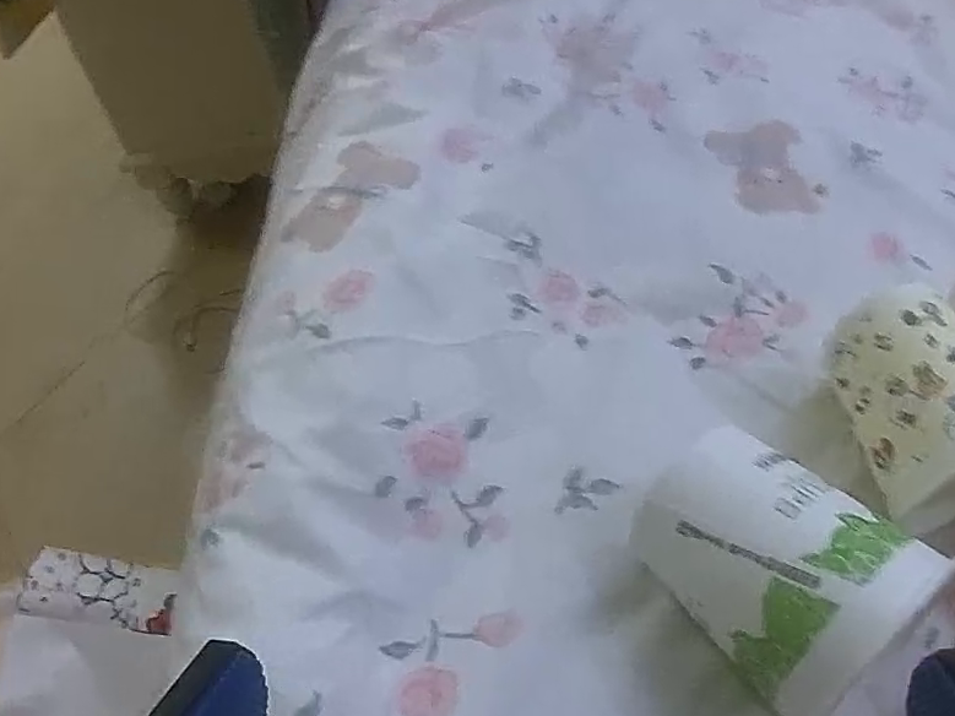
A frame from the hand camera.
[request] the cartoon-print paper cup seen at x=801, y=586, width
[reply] That'd be about 0.054 m.
